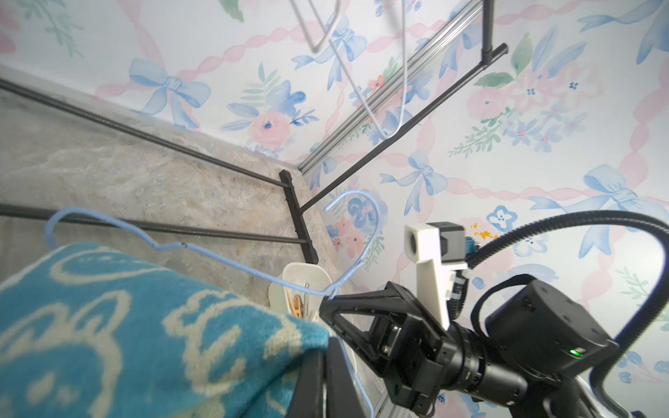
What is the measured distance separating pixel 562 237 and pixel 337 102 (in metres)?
0.68

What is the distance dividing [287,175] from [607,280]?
81.7 centimetres

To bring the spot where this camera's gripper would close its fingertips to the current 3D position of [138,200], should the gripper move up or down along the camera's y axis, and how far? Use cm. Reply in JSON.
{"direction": "up", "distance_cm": 7.0}

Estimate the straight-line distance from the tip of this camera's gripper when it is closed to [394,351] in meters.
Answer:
0.14

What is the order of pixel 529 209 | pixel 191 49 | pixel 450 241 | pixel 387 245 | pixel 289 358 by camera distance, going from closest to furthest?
1. pixel 289 358
2. pixel 450 241
3. pixel 191 49
4. pixel 529 209
5. pixel 387 245

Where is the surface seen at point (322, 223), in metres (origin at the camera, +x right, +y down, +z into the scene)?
(-0.026, 0.037, 0.818)

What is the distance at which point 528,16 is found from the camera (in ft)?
1.98

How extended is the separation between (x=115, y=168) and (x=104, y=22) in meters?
0.21

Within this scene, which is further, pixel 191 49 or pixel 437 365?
pixel 191 49

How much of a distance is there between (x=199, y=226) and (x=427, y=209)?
0.61 m

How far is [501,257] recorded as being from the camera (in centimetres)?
60.8

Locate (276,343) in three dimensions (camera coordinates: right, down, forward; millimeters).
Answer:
(-19, 44, 84)

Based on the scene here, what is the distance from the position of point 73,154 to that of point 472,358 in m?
0.57

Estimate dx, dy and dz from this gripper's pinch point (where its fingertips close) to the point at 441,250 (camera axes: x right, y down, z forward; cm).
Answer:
(9.9, -1.9, 11.3)

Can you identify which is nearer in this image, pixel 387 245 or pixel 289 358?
pixel 289 358

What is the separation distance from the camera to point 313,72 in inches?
24.22

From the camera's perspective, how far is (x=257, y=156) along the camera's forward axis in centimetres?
71.2

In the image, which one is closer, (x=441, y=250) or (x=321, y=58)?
(x=441, y=250)

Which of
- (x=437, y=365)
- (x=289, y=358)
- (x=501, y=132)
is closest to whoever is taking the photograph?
(x=289, y=358)

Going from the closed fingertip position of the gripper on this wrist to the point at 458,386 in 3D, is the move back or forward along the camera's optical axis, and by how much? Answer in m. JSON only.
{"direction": "forward", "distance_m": 0.117}

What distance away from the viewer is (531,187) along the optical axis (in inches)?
22.95

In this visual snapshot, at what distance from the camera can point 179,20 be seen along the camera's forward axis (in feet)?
1.33

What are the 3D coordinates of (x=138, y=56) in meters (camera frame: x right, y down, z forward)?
(-0.342, -0.262, 0.419)

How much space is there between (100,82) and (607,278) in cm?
107.8

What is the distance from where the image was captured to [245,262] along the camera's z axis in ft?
1.60

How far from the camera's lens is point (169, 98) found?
0.50 metres

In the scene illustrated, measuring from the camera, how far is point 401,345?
0.686ft
